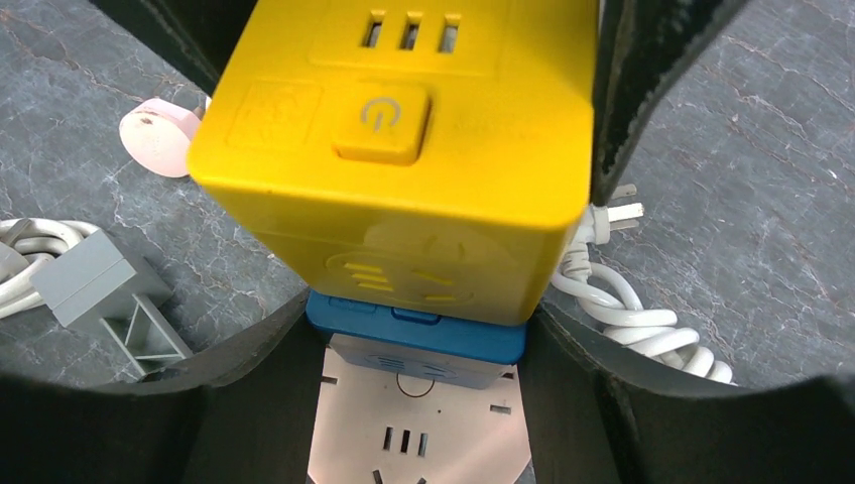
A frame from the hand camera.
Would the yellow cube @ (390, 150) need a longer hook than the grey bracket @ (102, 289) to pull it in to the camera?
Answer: No.
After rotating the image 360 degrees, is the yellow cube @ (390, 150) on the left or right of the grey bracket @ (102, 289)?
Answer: Right.
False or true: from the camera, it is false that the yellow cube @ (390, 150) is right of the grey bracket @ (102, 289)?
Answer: False.
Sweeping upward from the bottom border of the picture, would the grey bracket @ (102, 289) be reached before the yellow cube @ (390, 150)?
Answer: Yes.
